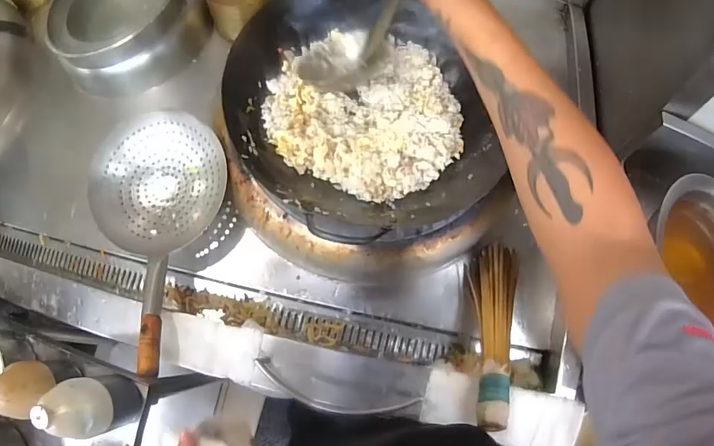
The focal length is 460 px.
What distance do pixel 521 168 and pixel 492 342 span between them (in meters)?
0.384

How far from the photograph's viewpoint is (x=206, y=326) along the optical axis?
66.8 cm

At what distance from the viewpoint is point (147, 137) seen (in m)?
0.739

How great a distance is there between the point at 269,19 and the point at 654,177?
2.389ft

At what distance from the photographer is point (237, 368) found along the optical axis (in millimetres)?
646

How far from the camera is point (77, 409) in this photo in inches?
18.73

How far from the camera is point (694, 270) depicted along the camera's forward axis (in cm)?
69.4

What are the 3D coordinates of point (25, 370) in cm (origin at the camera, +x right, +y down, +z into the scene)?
(-45.8, 20.5, 48.8)

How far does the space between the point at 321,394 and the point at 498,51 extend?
523 mm

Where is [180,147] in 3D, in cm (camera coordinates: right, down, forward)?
(-30.7, -13.6, 75.5)

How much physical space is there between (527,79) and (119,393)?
0.683 metres

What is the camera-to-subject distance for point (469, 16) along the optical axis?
0.328 m

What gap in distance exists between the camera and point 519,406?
62.9cm

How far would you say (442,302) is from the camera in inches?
30.64

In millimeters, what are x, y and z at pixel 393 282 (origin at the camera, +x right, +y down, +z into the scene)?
(62, 99, 768)

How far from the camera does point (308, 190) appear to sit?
65.6 centimetres
